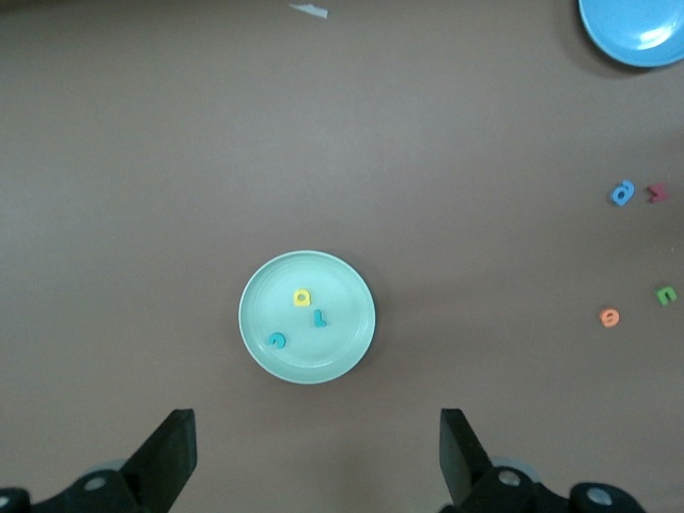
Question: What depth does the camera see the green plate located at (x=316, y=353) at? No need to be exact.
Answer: Approximately 625 millimeters

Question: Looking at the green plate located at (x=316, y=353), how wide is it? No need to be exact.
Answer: Approximately 197 millimeters

